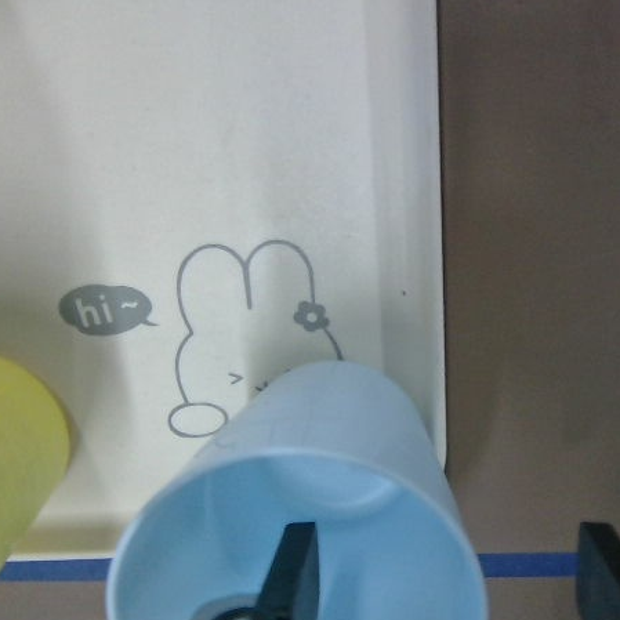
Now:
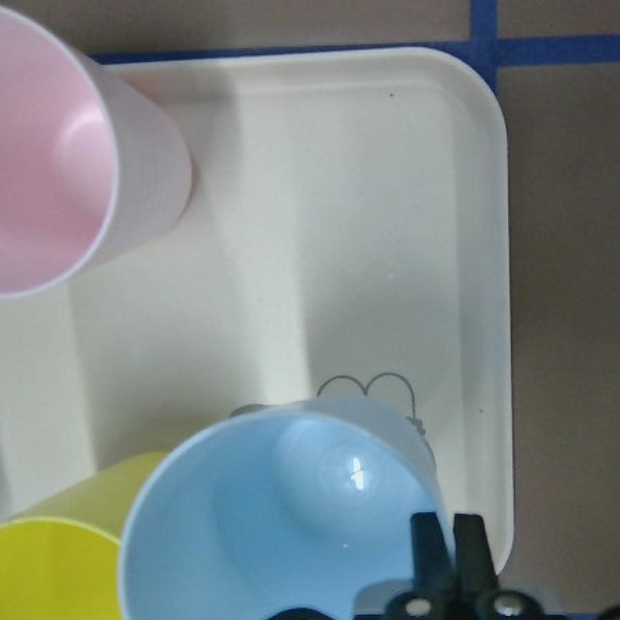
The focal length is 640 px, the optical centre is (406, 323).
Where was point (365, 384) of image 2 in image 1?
[244, 256]
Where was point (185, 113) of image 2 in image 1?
out of view
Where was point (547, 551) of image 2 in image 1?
[490, 477]
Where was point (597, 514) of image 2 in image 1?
[554, 429]
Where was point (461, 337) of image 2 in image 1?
[375, 190]
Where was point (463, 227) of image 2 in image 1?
[374, 26]
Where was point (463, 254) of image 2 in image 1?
[374, 68]
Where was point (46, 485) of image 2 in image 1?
out of view
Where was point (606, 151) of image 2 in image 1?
out of view
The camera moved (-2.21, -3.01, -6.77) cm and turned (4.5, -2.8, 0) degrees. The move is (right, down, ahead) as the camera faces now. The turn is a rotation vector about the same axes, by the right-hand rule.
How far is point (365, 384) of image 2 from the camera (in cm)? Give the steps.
Same point in image 1: (244, 256)
Lens distortion: small
Corrected for the turn = (244, 256) rotated by (-4.5, 2.8, 0) degrees = (278, 307)
Shift in x = 278 - 365 = -87 px
Pixels from centre = 278 - 406 = -128 px
Depth = (focal length * move right - pixels from centre * move ahead) / shift = (640 * (-2.21) - (-128) * (-6.77)) / (-87) = (-1414.4 - 866.56) / (-87) = -2280.96 / (-87) = 26.2 cm
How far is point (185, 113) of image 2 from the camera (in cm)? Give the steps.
Same point in image 1: out of view, so can't triangulate
Depth by eye: about 24.5 cm
